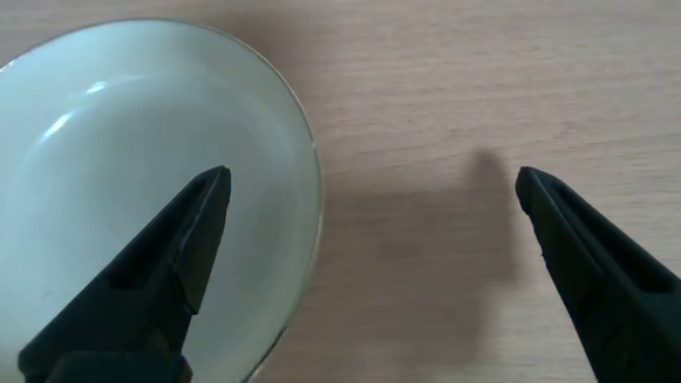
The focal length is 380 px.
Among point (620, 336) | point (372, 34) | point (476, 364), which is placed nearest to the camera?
point (620, 336)

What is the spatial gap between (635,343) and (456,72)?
0.116 metres

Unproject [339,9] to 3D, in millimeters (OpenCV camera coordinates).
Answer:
(-1, -83, 173)

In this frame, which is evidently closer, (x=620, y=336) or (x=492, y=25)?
(x=620, y=336)

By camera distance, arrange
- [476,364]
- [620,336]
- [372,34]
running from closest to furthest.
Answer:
[620,336] < [476,364] < [372,34]

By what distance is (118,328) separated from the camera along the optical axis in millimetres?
68

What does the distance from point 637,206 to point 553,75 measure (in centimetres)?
6.0

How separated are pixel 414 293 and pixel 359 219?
0.032 metres

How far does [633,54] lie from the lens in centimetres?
15.5

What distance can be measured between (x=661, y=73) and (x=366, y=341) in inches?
6.24

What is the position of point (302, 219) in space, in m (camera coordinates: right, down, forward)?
(-0.013, 0.010, 0.139)

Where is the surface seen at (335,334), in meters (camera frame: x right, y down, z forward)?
(-0.002, 0.047, 0.127)

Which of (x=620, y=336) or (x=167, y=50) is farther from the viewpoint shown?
(x=167, y=50)

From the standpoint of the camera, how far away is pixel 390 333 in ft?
0.411

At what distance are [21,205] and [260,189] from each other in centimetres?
9.2

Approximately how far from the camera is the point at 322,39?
16.8 centimetres

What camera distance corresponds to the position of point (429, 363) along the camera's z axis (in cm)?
12.2

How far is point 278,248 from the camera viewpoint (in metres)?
0.138

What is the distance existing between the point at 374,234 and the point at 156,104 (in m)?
0.106

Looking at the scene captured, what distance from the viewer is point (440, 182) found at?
14.1cm

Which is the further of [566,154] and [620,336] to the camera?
[566,154]

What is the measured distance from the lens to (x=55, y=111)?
15.5 cm

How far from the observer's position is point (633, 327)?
7.3 cm
